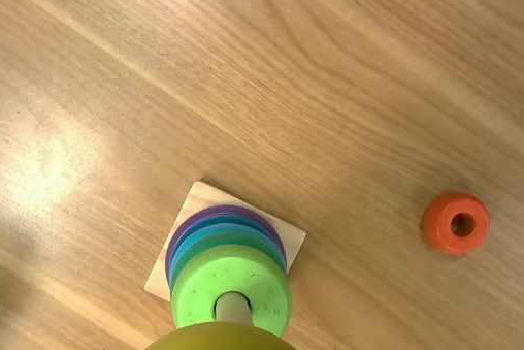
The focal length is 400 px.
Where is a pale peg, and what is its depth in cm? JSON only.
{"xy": [233, 308], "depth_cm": 15.9}
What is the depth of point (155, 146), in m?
0.278
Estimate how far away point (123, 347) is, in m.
0.297
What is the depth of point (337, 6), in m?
0.269
